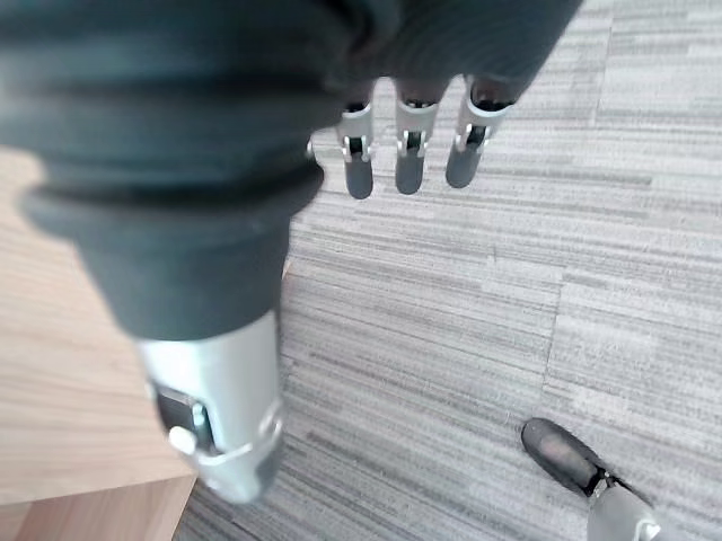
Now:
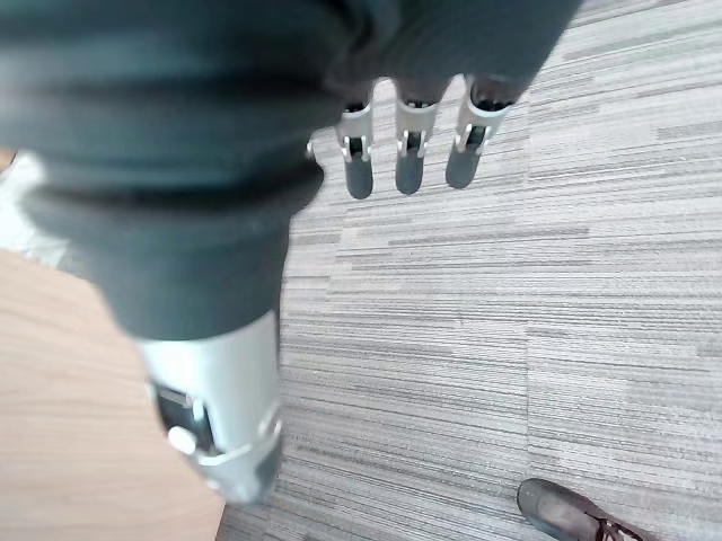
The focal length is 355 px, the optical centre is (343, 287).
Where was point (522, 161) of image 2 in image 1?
[593, 96]
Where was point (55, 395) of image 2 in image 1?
hidden
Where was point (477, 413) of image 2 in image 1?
[496, 347]
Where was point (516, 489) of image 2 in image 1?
[523, 422]
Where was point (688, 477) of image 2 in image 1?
[700, 436]
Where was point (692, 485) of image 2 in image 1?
[701, 443]
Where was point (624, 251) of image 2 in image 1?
[684, 209]
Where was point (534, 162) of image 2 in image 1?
[605, 99]
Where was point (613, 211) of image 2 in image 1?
[682, 164]
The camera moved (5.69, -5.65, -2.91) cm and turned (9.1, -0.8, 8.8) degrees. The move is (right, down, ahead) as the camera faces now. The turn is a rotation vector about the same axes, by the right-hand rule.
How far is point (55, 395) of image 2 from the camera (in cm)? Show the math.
Same point in image 1: hidden, so can't triangulate
Estimated depth ≈ 40.4 cm
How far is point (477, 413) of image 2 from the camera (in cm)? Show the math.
Same point in image 1: (496, 347)
Lens distortion: small
With the camera's turn undone = (496, 347) rotated by (-9.1, 0.8, -8.8) degrees = (520, 381)
Shift in x = 520 - 477 = 43 px
Pixels from centre = 520 - 343 = 177 px
Depth = (focal length × move right - pixels from centre × move ahead) / shift = (355 × 5.69 - 177 × (-2.91)) / 43 = (2019.95 - (-515.07)) / 43 = 2535.02 / 43 = 59.0 cm
